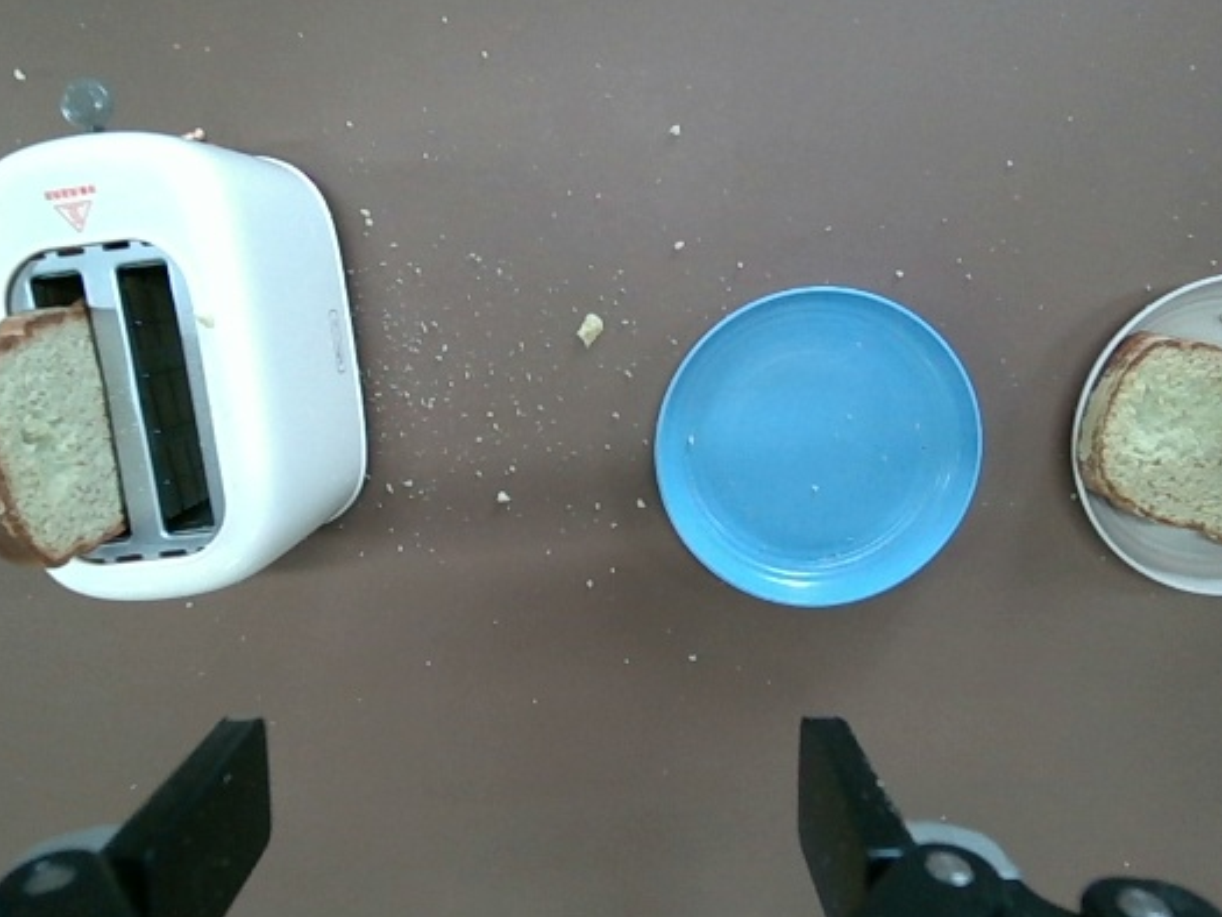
(1) Comparing the blue plate at pixel <815, 445> with the slice, which is smaller in real life?
Solution: The slice.
(2) Looking at the slice, would the blue plate at pixel <815, 445> have to come closer to the camera or go farther from it to end up there?
Solution: Closer.
(3) When the slice is moved to the blue plate at pixel <815, 445>, does it go right or left in the photo?
Solution: Right.
